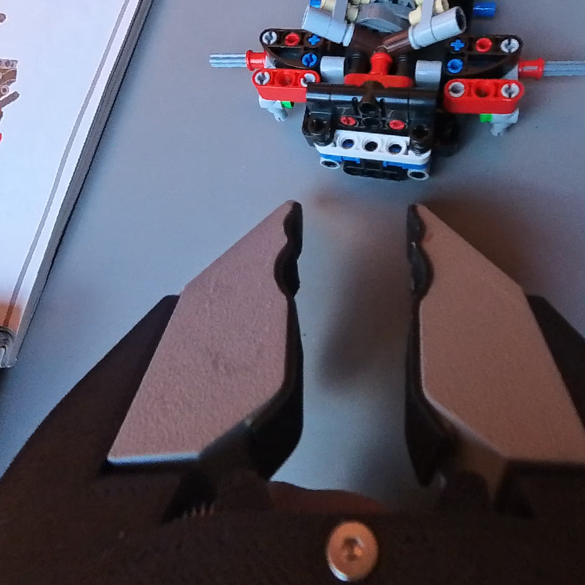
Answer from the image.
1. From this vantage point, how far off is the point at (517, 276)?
5 inches.
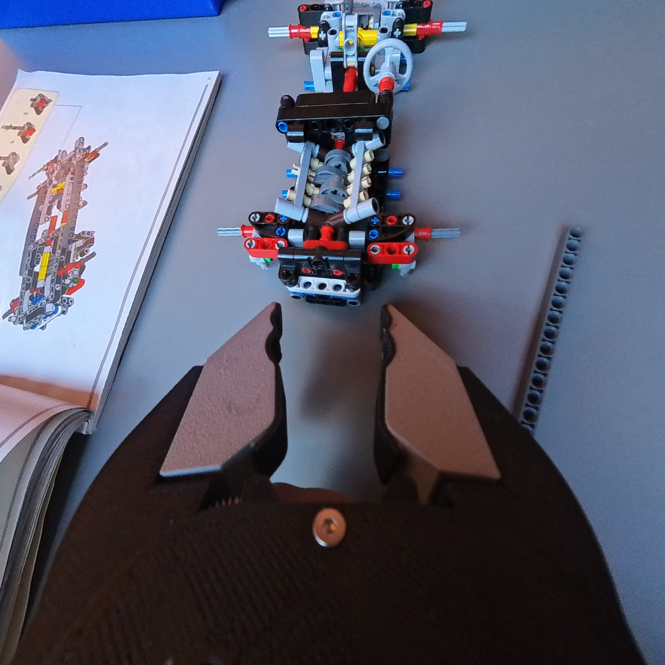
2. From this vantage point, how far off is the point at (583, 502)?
5 inches.
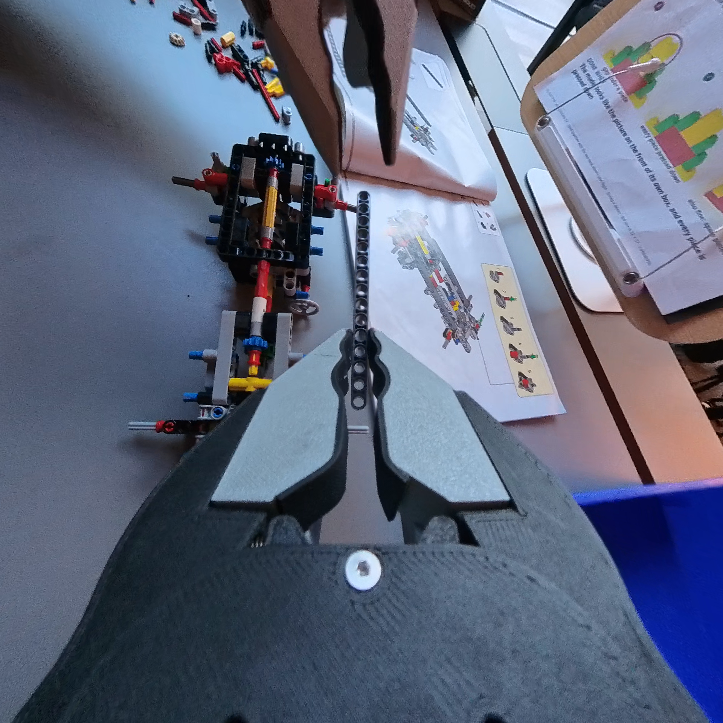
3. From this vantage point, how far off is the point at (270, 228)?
8 inches.
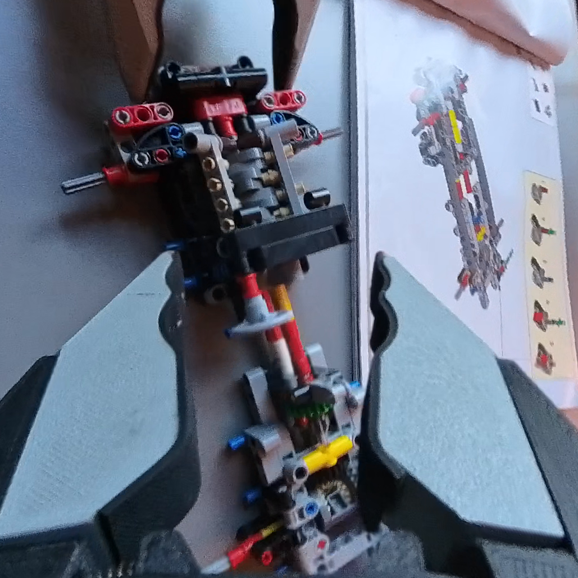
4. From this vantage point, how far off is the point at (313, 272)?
9 inches.
